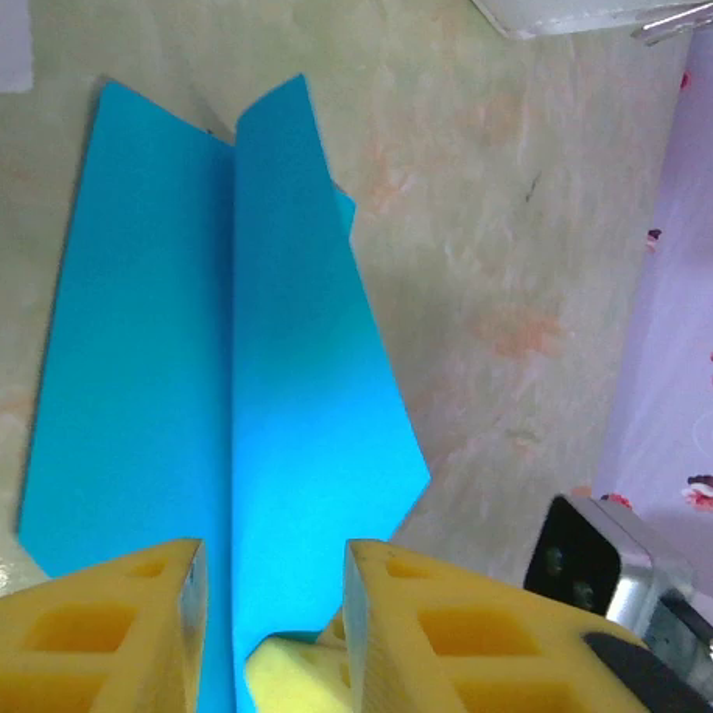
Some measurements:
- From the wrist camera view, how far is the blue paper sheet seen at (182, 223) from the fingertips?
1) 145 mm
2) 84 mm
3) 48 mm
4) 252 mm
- 2
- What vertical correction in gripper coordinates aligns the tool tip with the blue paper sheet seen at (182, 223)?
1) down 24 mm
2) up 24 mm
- 2
